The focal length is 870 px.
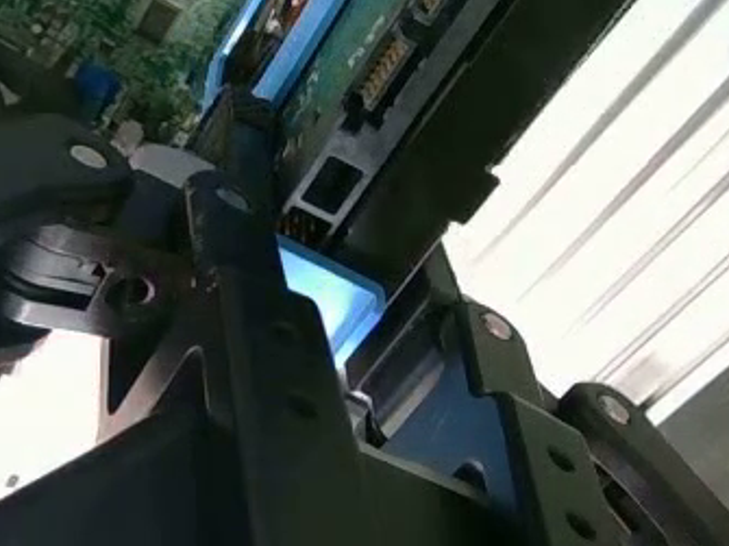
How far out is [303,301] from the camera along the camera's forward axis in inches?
3.85

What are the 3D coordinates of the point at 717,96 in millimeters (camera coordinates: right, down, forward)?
(182, -92, 467)

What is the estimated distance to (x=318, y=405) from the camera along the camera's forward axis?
8.3 cm

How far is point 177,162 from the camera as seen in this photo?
0.422 ft

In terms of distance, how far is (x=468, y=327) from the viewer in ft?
0.412

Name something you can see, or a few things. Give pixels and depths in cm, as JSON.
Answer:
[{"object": "ribbed table", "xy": [701, 105], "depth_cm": 47.0}]

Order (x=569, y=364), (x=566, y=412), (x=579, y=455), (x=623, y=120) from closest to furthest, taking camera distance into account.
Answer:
(x=579, y=455) < (x=566, y=412) < (x=623, y=120) < (x=569, y=364)

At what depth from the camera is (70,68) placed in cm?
42.1

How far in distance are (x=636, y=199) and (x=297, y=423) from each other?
453mm

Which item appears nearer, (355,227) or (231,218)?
(231,218)

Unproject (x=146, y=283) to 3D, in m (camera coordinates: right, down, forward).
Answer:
(-0.028, 0.001, 0.109)

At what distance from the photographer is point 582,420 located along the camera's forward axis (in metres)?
0.122

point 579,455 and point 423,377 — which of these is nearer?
point 579,455

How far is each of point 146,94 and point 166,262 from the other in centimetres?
34.6

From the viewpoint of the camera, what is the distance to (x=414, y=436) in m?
0.122

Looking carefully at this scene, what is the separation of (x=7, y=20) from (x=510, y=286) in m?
0.320

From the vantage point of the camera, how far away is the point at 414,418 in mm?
126

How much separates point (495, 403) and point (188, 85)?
0.353 metres
